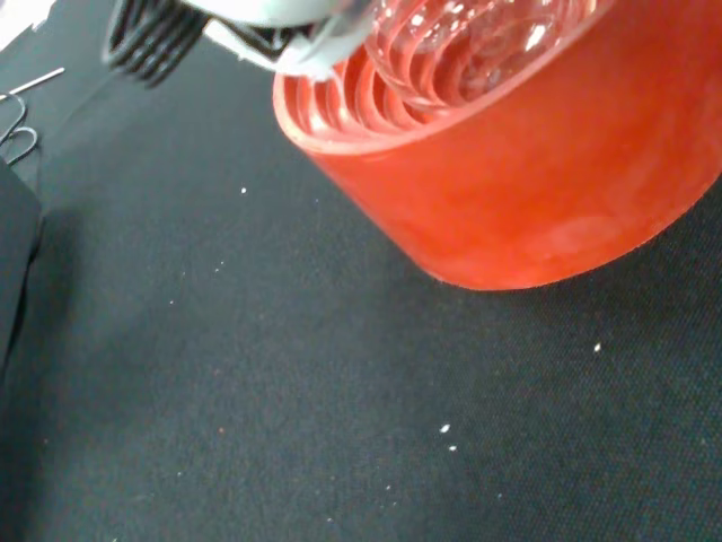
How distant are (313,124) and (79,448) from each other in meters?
0.136

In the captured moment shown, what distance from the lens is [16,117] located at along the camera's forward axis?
0.515m

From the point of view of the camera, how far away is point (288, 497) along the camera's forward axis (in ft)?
0.516

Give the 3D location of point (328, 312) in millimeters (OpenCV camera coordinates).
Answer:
(-9, 11, 184)

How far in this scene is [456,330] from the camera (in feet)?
0.508

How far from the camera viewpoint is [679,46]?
4.60 inches

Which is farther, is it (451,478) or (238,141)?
(238,141)

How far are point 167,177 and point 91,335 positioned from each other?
0.252 ft

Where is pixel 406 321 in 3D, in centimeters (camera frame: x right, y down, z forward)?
(1.0, 1.2, 16.5)

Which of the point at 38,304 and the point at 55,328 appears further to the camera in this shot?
the point at 38,304

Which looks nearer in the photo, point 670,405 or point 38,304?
point 670,405

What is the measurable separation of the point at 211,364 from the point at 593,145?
12.8 cm

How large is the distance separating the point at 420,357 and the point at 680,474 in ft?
0.198

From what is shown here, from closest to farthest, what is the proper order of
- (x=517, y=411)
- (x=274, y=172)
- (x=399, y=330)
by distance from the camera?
(x=517, y=411) → (x=399, y=330) → (x=274, y=172)

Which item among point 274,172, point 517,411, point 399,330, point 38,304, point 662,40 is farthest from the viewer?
point 38,304

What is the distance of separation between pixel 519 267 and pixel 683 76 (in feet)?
0.151

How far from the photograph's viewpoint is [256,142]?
0.263m

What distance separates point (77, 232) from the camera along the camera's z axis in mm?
321

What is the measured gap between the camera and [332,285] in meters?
0.189

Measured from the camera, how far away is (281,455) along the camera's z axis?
0.543ft

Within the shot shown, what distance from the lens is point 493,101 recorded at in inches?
4.36

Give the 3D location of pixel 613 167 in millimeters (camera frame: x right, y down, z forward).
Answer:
(44, -19, 124)

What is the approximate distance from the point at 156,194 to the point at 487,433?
20.2 cm
